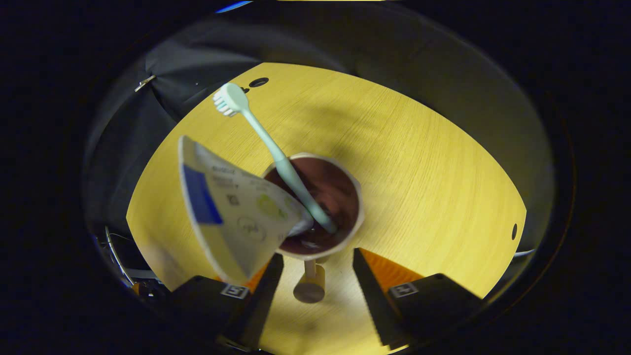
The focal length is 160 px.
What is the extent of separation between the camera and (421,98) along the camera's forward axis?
0.252m

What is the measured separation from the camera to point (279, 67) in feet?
1.166

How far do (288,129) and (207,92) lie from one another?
0.559 meters

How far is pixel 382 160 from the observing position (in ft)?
0.727

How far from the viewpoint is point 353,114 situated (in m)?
0.258

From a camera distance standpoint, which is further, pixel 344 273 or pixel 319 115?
pixel 319 115

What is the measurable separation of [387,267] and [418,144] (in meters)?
0.235

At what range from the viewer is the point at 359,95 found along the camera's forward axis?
0.278m

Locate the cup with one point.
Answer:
[340, 197]

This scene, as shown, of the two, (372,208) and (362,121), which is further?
(362,121)

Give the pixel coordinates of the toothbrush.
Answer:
(261,135)

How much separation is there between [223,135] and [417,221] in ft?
1.244

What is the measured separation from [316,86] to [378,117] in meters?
0.164

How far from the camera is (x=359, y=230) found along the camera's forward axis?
19.0 cm

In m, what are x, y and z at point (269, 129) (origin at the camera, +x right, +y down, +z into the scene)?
(-0.083, -0.104, 0.260)

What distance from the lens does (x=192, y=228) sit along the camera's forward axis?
204mm

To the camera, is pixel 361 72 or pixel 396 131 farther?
pixel 361 72

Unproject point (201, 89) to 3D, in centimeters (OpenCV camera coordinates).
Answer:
(-48.0, -43.9, 42.2)

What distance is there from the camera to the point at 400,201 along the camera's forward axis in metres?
0.199
